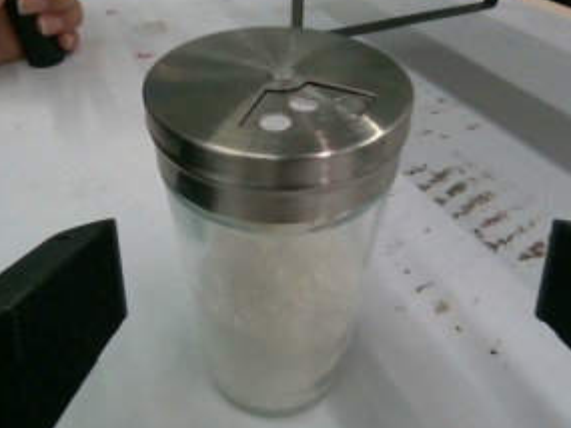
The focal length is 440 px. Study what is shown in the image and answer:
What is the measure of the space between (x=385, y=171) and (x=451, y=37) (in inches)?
12.92

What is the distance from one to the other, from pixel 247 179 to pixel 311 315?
0.139ft

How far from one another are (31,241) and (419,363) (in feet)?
0.53

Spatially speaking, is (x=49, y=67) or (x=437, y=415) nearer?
(x=437, y=415)

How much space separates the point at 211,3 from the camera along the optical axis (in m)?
0.40

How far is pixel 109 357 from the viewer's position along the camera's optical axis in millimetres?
148

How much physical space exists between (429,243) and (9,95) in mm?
264

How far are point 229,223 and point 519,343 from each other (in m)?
0.13

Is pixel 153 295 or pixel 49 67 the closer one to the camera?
pixel 153 295

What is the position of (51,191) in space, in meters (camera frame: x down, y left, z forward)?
(-0.011, 0.112, 0.208)

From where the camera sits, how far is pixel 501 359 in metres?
0.15

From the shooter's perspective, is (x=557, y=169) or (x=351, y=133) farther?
(x=557, y=169)

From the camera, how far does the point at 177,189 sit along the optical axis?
0.08 m

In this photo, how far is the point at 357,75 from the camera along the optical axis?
8.0cm

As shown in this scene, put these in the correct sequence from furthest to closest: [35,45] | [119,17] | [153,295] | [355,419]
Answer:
[119,17] → [35,45] → [153,295] → [355,419]

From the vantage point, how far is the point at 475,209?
7.97 inches

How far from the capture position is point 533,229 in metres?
0.19

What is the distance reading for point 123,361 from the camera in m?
0.15

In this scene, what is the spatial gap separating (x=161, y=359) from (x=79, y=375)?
0.08 m

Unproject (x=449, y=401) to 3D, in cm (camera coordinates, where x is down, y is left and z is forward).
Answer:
(6.0, -5.2, 13.8)

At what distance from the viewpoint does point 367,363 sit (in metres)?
0.15

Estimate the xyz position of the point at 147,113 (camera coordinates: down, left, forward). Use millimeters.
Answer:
(-17, 23, 73)

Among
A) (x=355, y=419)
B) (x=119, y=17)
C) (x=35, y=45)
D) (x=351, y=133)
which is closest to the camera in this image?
(x=351, y=133)
